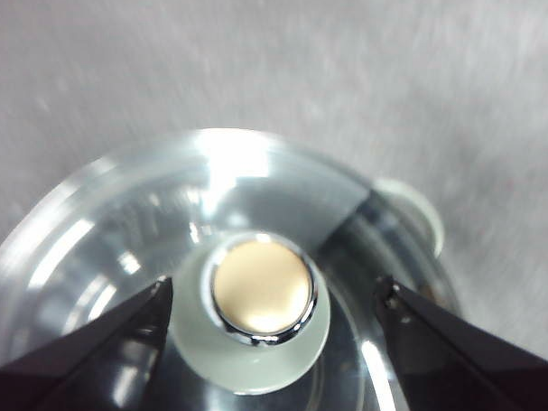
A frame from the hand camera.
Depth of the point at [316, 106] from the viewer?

488 mm

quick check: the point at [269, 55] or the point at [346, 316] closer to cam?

the point at [346, 316]

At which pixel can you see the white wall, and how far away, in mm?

The camera can't see the white wall from here.

